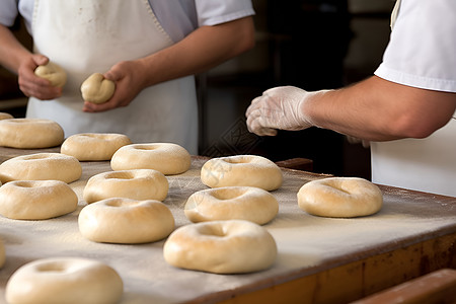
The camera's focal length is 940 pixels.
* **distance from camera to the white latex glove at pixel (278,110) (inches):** 56.6
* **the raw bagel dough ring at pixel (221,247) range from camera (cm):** 101.8
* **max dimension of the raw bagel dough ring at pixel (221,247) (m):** 0.122
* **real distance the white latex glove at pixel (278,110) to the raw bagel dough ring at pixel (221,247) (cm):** 45.8
